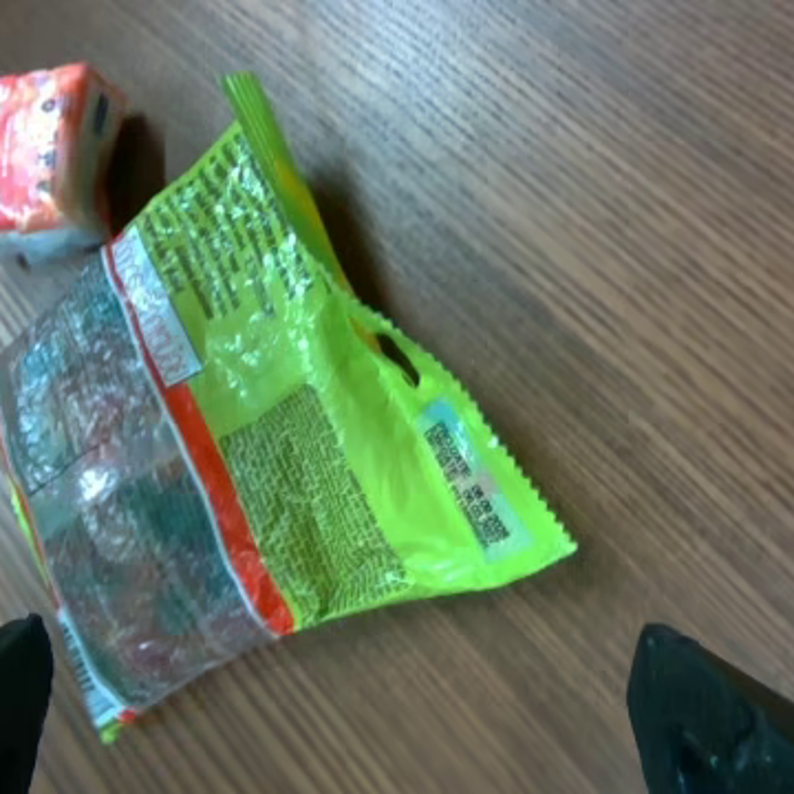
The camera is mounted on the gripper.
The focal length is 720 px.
1. If the right half of the photo were blacked out, could you still see the red-and-white packet seen at (16, 140)?
yes
2. If you ran np.fliplr on the photo, which side would the barcode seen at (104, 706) appear on, right or left?
right
3. If the picture were flipped upside down, would the red-and-white packet seen at (16, 140) be below the barcode?
yes
4. Measuring the gap starting at the barcode and ending at the gripper, which direction would the ruler point, from the camera's view, right or left?
right
